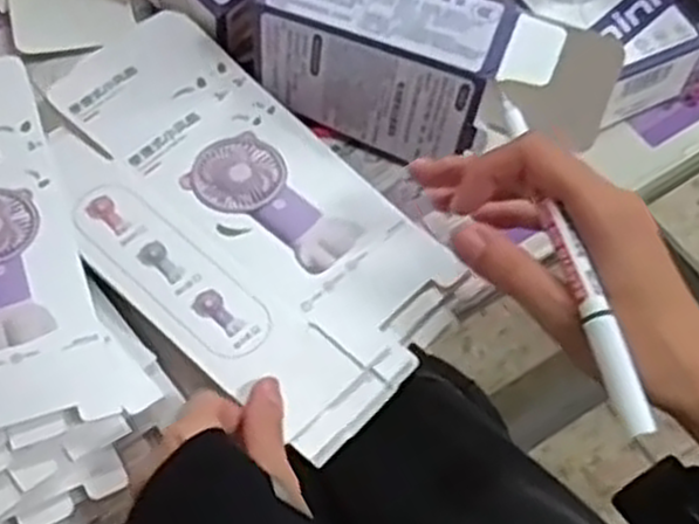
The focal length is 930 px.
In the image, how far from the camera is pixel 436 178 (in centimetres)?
41.9

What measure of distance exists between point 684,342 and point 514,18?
20.8 cm

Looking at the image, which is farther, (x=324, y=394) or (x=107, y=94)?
(x=107, y=94)

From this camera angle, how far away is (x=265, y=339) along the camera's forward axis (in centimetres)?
44.6

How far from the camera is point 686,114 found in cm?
56.5

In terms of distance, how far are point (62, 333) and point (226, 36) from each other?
0.231 m

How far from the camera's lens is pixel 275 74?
1.771 feet

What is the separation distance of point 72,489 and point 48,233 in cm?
13.7

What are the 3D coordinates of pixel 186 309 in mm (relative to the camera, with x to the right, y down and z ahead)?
(-80, 23, 455)

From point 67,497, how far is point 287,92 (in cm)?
26.3

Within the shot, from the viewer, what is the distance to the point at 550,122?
0.499 metres

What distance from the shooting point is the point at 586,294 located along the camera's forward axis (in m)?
0.365

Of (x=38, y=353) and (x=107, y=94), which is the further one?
(x=107, y=94)

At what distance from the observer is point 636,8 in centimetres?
54.6

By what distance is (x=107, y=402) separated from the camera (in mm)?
421

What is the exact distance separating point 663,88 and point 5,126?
14.74 inches

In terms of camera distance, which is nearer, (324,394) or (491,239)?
(491,239)

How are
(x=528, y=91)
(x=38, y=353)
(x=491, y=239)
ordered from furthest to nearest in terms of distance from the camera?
(x=528, y=91) → (x=38, y=353) → (x=491, y=239)

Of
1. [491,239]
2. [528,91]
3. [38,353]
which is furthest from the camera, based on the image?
[528,91]

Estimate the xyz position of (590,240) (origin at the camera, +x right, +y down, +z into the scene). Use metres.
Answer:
(0.094, -0.008, 0.372)

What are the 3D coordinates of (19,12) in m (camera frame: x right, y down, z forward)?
(-0.213, -0.161, 0.596)

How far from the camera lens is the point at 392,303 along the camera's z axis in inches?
18.03

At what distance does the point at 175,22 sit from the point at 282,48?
0.094 metres
